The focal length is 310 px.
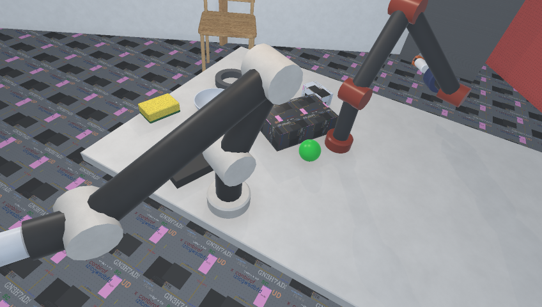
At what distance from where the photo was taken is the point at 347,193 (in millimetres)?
728

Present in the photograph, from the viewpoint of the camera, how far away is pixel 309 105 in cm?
86.5

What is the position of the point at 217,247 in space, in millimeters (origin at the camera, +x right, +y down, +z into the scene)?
(-271, 478, 1553)

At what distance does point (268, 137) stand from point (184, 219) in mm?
1029

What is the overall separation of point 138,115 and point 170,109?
0.302 ft

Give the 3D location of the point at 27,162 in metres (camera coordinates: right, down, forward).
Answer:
(-1.440, 0.055, 1.813)

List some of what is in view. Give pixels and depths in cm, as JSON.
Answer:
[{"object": "box", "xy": [317, 91], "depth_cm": 94.8}, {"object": "ball", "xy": [309, 150], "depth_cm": 75.1}, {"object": "sponge", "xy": [159, 108], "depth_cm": 83.2}]

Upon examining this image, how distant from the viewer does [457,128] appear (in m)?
0.96

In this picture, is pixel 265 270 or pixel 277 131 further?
pixel 265 270

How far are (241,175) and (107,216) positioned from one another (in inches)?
9.06

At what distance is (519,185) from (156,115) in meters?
0.98

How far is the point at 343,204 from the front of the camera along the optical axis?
70.2 cm

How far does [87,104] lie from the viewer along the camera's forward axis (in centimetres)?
224.7

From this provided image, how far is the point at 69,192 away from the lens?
434mm

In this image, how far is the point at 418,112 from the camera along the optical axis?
3.290ft

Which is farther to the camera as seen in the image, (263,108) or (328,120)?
(328,120)

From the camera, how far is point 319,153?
0.76 meters

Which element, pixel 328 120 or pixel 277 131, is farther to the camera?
pixel 328 120
